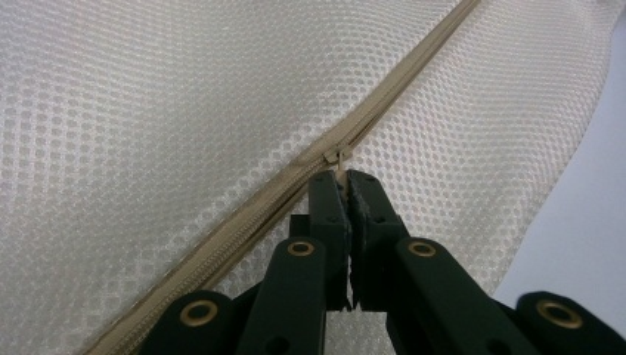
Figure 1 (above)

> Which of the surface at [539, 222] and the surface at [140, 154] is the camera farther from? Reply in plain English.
From the camera's viewpoint, the farther of the surface at [539, 222] and the surface at [140, 154] is the surface at [539, 222].
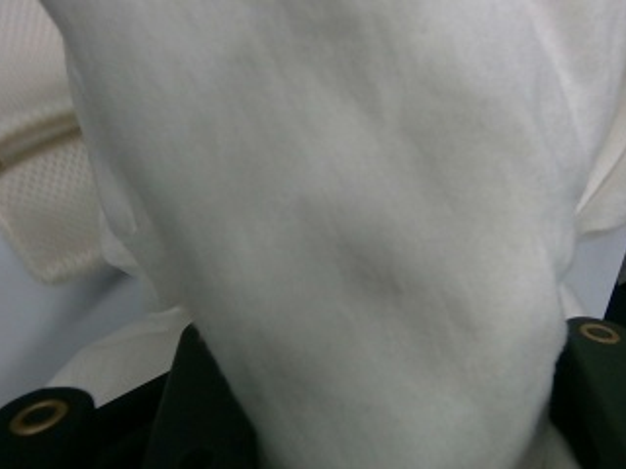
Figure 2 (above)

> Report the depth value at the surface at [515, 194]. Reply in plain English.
The camera sees the surface at [515, 194] at a depth of 6.3cm.
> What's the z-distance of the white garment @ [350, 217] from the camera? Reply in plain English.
From the viewpoint of this photo, the white garment @ [350, 217] is 6.1cm away.
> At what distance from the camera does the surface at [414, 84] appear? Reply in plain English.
In this image, the depth of the surface at [414, 84] is roughly 6.2cm.
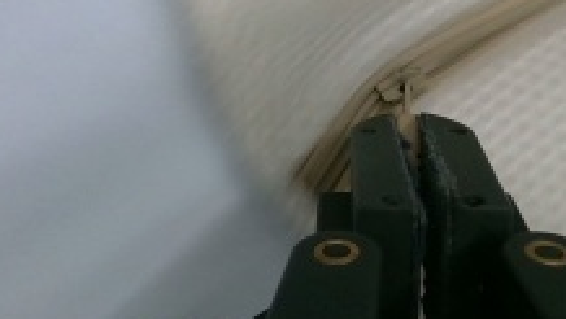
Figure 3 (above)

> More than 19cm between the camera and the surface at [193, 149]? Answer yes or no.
No
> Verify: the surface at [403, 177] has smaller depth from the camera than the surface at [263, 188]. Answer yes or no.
Yes
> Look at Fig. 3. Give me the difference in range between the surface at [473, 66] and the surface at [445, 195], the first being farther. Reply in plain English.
Subtracting the depth of the surface at [445, 195] from that of the surface at [473, 66] gives 5.2cm.
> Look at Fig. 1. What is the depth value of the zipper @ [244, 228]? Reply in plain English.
Seen from the camera, the zipper @ [244, 228] lies at a depth of 9.6cm.
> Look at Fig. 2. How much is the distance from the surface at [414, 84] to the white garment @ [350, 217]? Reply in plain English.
The Euclidean distance from the surface at [414, 84] to the white garment @ [350, 217] measures 2.2cm.
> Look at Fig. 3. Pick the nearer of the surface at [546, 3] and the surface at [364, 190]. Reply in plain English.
Between the surface at [546, 3] and the surface at [364, 190], the one that comes first in depth is the surface at [364, 190].
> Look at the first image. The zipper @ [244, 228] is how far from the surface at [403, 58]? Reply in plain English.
The distance of the surface at [403, 58] from the zipper @ [244, 228] is about 11.6cm.
